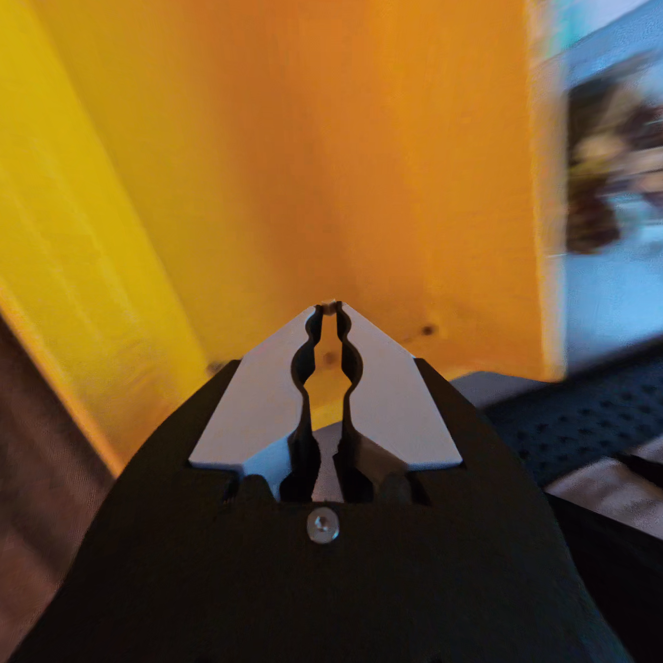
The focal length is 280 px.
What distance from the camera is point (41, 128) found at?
0.134 meters

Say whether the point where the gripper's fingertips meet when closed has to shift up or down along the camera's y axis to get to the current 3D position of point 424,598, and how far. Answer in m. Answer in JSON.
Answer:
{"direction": "down", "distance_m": 0.055}

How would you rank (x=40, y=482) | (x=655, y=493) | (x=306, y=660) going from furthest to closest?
1. (x=40, y=482)
2. (x=655, y=493)
3. (x=306, y=660)

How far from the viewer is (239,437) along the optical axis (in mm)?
70

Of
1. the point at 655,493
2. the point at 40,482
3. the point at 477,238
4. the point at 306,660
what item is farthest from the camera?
the point at 40,482

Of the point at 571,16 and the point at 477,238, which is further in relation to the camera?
the point at 571,16

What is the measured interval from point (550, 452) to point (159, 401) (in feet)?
1.108

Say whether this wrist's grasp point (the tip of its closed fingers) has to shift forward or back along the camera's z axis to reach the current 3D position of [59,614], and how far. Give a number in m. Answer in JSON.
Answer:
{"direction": "back", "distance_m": 0.109}

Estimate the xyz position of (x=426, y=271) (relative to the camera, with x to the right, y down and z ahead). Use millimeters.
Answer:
(76, -48, 222)

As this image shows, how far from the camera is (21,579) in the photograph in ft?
3.489

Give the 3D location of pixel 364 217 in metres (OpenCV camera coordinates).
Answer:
(0.024, -0.085, 0.207)

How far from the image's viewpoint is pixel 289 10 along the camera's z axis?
16.7cm

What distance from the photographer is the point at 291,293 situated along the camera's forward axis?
0.215 metres

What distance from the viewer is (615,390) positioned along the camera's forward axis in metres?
0.259

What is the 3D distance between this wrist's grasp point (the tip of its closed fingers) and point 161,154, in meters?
0.149

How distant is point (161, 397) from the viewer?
16.1cm

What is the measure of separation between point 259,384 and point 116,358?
10.1 centimetres

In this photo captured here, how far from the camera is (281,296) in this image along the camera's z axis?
215 millimetres

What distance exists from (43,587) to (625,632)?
177.8cm

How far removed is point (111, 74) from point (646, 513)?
509 mm

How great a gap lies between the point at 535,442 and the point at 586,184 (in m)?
0.218

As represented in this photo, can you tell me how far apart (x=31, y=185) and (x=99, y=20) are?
11.7 centimetres

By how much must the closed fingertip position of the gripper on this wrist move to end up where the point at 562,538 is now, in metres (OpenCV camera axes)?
(0.044, 0.053, -0.100)

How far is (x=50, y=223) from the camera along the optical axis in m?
0.125

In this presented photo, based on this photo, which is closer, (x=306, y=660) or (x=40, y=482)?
(x=306, y=660)

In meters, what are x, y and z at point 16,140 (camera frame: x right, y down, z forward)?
(-0.135, -0.082, 0.119)

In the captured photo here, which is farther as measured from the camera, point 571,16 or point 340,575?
point 571,16
